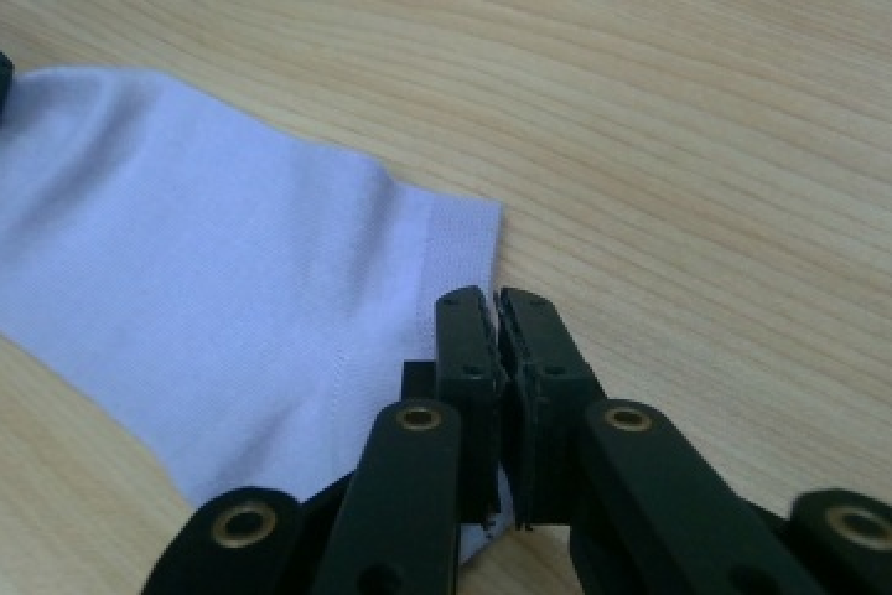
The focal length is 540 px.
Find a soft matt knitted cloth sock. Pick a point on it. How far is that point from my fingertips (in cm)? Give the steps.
Where the fingertips would meet: at (485, 328), depth ≈ 11.2 cm
Soft matt knitted cloth sock: at (201, 254), depth ≈ 13.3 cm
Ahead = object depth - fingertip depth = 13.3 - 11.2 = 2.1 cm
Right of the fingertips ≈ -6.8 cm
Down from the fingertips ≈ -1.7 cm
Straight-line distance = sqrt(ahead^2 + right^2 + down^2) = sqrt(2.1^2 + (-6.8)^2 + (-1.7)^2) = 7.3 cm
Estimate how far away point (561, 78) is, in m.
0.15
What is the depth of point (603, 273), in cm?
12.4
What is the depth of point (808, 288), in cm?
11.8
